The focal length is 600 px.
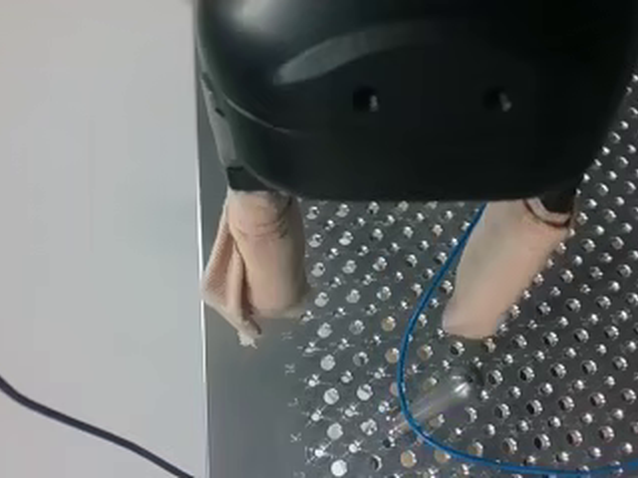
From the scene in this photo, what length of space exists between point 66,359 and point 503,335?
0.865 feet

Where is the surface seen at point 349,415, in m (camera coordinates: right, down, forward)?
(0.018, 0.103, 0.352)

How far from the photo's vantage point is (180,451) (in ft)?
1.13

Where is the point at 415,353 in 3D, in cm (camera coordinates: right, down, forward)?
(5.9, 7.0, 36.6)

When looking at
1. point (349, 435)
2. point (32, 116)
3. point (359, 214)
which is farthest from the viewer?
point (32, 116)

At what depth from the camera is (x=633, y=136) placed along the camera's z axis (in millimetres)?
429

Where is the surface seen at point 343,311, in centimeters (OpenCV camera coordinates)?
(1.6, 4.5, 37.6)

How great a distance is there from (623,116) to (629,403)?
0.21 m

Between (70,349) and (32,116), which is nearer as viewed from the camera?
(70,349)

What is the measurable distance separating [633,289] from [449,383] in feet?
0.76

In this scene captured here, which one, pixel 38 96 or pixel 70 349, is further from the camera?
pixel 38 96

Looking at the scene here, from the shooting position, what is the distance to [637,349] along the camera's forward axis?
14.59 inches

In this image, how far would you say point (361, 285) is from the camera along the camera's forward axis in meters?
0.38

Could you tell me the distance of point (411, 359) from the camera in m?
0.36

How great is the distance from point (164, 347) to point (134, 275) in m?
0.05

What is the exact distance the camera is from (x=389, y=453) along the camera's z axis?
13.56 inches

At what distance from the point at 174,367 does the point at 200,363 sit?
0.01 metres

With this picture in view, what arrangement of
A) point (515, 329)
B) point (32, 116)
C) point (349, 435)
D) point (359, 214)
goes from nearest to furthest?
1. point (349, 435)
2. point (515, 329)
3. point (359, 214)
4. point (32, 116)

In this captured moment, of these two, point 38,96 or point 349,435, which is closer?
point 349,435

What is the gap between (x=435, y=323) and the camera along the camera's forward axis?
37.4 centimetres

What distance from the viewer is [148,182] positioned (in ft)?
1.34

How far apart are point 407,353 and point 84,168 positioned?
24.4cm

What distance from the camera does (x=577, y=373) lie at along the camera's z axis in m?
0.36
